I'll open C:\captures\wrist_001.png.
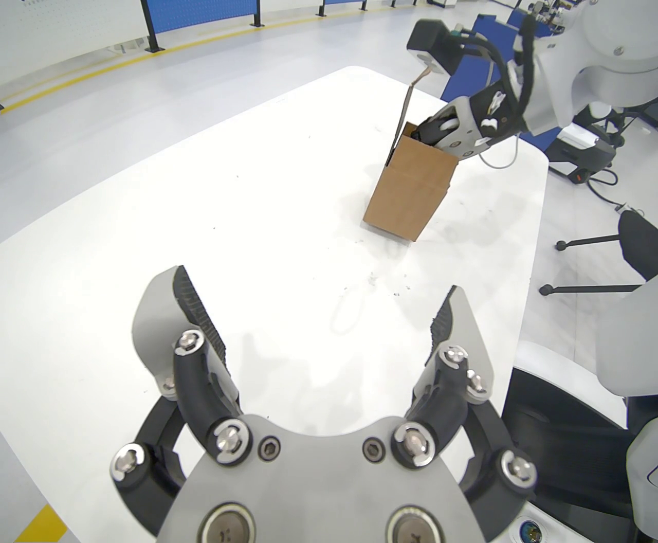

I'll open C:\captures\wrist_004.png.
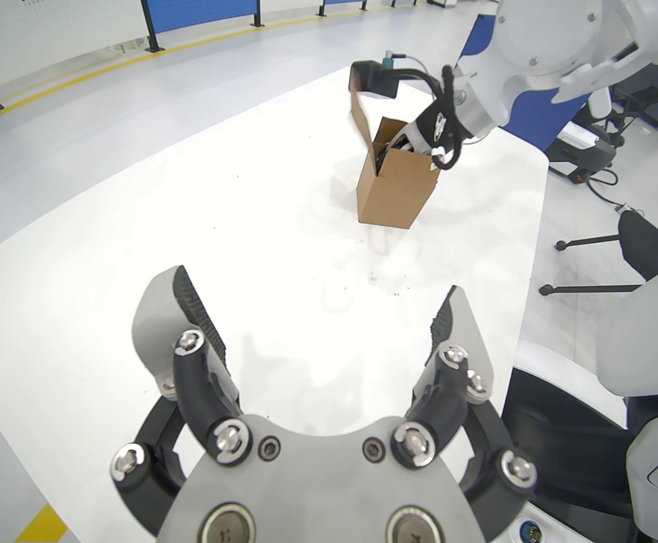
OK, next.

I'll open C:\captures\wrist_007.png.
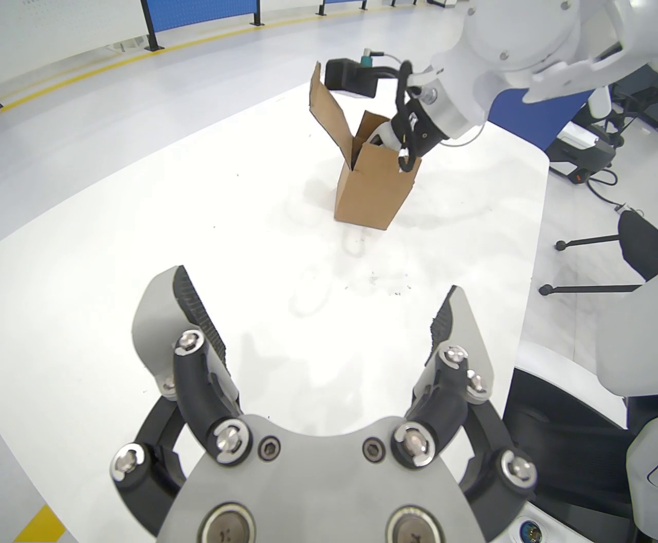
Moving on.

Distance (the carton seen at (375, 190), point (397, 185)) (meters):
0.026
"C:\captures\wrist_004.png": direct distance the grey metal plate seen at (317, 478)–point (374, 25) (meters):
5.163
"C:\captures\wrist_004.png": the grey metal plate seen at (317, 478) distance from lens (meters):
0.057
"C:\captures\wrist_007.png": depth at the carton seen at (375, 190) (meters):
0.309
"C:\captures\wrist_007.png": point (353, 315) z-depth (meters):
0.287
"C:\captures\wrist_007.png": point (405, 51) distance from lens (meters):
2.976
